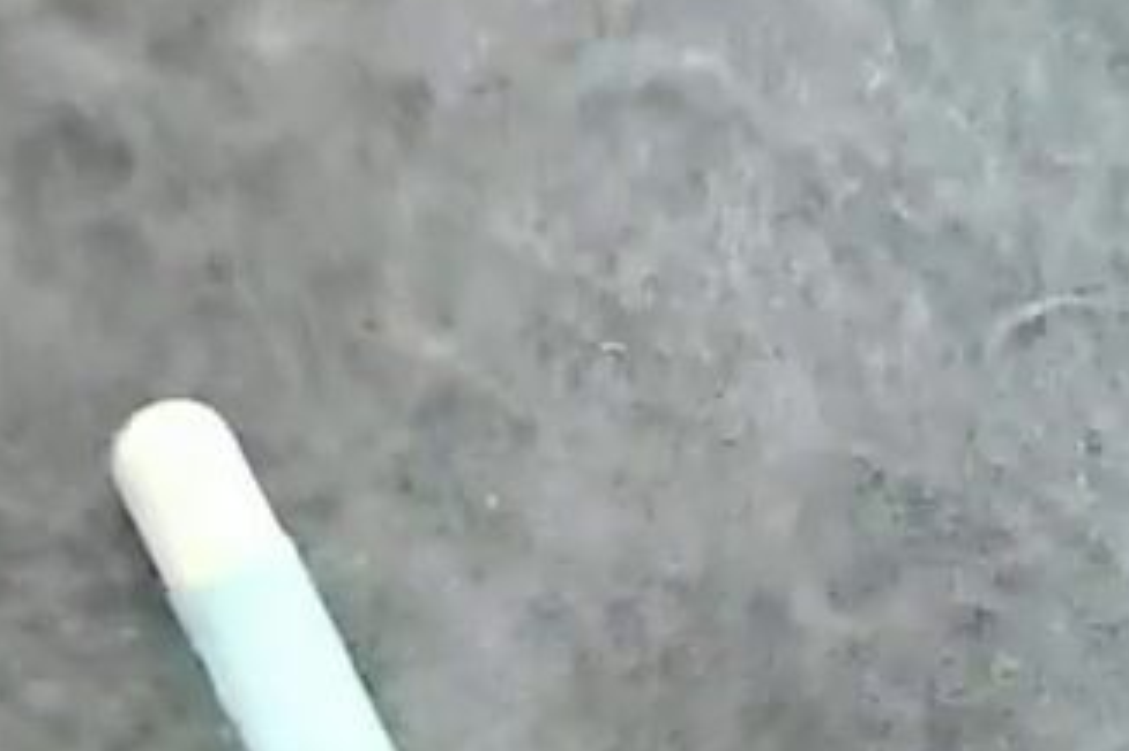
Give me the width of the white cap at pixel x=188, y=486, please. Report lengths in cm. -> 1.2 centimetres
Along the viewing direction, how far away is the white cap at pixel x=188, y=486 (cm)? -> 14.9 centimetres
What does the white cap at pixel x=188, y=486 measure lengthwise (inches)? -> 0.7 inches
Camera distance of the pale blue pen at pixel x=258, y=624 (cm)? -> 14.9 centimetres
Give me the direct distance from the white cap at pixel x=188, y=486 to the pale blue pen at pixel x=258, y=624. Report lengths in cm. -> 1.5 centimetres
